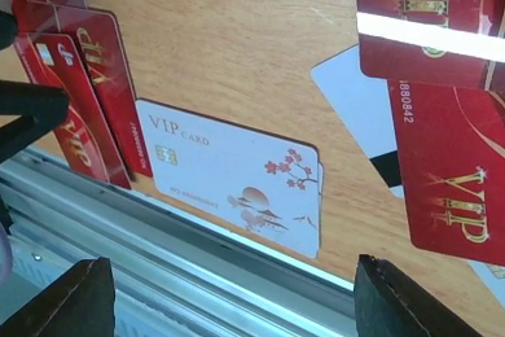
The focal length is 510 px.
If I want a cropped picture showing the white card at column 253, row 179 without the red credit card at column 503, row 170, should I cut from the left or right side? Right.
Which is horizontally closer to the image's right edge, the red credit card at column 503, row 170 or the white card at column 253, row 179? The red credit card.
